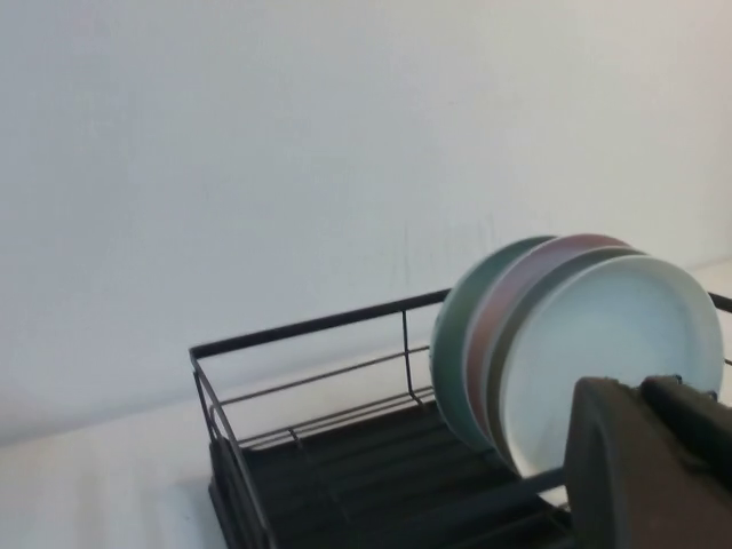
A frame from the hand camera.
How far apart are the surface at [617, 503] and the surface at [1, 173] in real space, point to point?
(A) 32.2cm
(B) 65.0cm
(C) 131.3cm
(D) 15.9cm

B

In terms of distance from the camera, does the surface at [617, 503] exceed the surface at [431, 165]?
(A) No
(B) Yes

A

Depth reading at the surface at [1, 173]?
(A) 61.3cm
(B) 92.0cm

A

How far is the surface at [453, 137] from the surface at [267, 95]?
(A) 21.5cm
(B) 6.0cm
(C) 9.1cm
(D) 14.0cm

A

